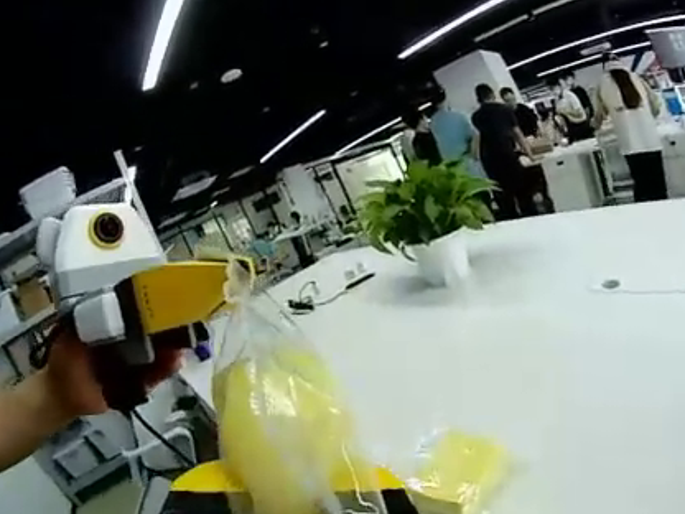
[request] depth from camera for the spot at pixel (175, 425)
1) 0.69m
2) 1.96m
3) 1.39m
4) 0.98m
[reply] 4
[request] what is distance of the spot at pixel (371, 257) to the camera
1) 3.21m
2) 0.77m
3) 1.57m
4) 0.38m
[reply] 3
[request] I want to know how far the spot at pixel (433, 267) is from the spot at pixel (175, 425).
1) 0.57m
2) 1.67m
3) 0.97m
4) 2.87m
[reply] 3
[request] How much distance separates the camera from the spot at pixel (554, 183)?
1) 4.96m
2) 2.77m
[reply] 2
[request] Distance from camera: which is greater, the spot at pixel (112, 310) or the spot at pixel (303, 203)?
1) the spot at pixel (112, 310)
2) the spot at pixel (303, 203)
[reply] 2
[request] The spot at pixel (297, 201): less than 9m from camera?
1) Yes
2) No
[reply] 1
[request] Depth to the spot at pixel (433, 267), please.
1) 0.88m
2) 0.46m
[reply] 1
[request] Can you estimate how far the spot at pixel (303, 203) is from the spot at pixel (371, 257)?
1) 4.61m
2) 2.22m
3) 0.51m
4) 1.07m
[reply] 1
